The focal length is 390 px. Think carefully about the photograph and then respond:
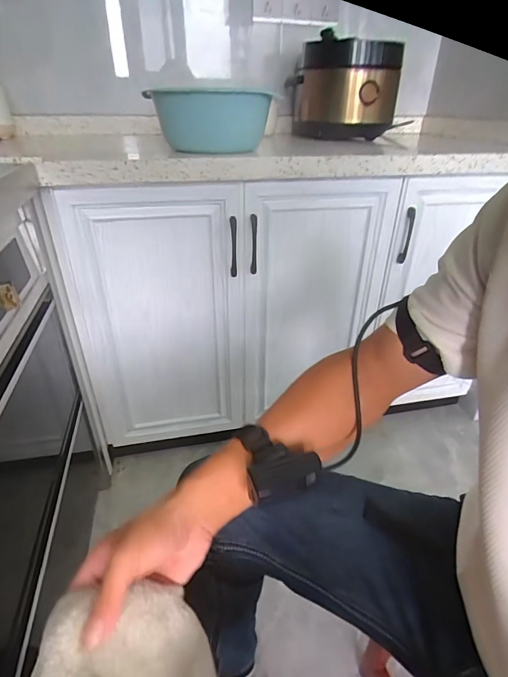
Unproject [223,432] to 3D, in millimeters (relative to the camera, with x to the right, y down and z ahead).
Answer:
(-89, 279, 1157)

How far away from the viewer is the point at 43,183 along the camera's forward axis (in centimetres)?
67.9

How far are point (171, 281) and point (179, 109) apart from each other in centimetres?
34.0

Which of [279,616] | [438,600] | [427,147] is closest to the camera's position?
[438,600]

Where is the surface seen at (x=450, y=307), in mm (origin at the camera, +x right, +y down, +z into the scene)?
(162, -25, 323)

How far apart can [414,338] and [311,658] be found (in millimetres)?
716

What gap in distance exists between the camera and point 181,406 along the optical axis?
1.061 m

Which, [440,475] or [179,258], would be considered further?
[440,475]

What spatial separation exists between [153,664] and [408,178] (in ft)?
2.958

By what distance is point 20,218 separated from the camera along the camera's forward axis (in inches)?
25.88

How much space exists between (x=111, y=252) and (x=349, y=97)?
2.452ft

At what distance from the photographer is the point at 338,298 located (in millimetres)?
1016

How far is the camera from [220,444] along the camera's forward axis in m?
1.229

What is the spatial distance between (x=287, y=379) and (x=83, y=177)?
0.703 meters

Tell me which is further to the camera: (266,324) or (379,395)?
(266,324)

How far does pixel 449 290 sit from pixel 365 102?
88.9cm

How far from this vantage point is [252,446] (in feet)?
1.266

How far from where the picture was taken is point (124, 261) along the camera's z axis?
2.698ft

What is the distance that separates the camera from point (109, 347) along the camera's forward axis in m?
0.900

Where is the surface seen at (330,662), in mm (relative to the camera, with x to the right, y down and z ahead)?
(144, 608, 733)

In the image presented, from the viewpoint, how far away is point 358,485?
501 millimetres

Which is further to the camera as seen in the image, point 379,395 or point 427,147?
point 427,147

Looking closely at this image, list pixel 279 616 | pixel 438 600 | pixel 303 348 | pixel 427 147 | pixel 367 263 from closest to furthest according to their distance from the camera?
pixel 438 600 → pixel 279 616 → pixel 367 263 → pixel 303 348 → pixel 427 147
